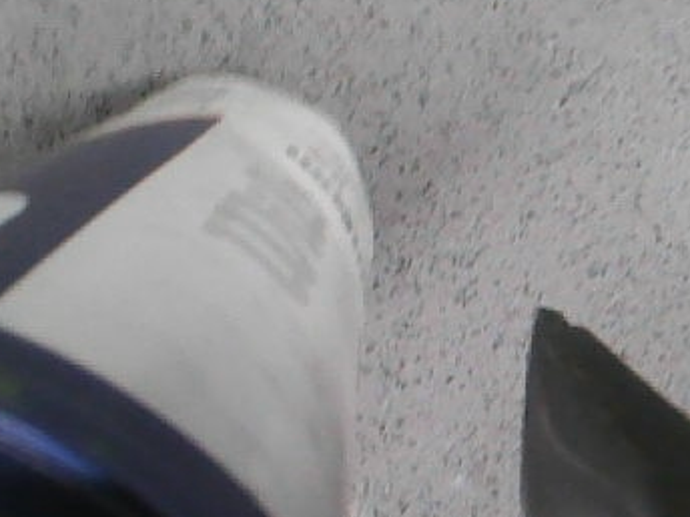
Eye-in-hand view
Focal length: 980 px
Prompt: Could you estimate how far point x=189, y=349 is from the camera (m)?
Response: I'd estimate 0.102 m.

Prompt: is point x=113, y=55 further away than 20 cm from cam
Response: Yes.

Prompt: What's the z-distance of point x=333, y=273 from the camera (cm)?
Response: About 16.4 cm from the camera.

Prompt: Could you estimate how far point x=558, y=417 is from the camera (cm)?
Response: Depth: 10.3 cm.

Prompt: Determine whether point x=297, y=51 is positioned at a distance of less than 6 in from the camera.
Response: No.

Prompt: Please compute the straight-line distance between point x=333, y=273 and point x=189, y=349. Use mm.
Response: About 64 mm apart.

